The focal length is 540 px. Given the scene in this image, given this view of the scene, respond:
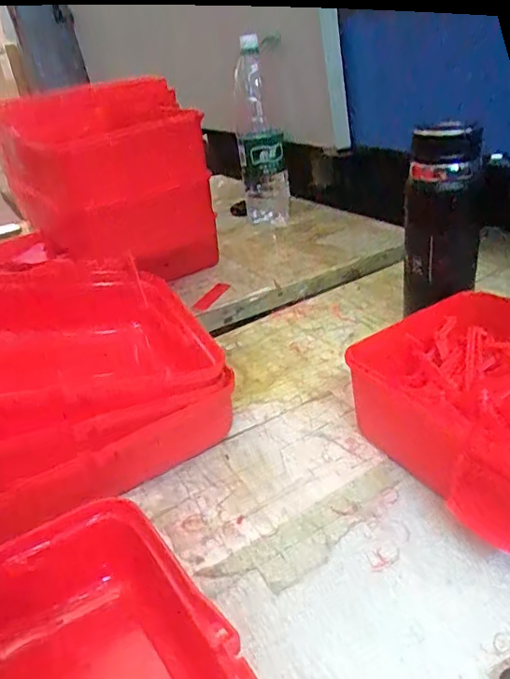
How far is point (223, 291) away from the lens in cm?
78.6

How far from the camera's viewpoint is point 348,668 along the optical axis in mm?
329

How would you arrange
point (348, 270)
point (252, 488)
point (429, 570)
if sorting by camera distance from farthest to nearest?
point (348, 270), point (252, 488), point (429, 570)

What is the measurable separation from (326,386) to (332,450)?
10.8 centimetres

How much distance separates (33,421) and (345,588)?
0.25 meters

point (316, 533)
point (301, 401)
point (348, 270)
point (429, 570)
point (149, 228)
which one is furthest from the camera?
point (348, 270)

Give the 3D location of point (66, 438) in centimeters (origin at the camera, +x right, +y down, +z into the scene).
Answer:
(-14.3, 7.5, 40.6)

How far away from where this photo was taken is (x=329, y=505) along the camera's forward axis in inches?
17.48

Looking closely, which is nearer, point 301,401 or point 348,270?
point 301,401

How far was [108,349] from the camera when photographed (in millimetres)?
615

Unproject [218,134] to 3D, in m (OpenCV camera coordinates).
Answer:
(-0.103, -0.571, 1.493)

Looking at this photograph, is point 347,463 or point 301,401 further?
point 301,401

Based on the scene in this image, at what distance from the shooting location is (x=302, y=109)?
3.114ft

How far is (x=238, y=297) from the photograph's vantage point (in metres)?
0.78

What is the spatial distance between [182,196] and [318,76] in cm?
36.7

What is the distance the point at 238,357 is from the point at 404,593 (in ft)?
1.18

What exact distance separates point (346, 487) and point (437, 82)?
943mm

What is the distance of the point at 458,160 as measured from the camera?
560mm

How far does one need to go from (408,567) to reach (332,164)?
0.91 metres

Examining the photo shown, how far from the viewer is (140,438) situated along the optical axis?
44.4 centimetres

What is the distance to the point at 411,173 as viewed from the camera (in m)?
0.58

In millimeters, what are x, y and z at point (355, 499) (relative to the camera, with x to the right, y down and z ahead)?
(83, 133, 446)

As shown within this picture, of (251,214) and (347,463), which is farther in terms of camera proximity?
(251,214)
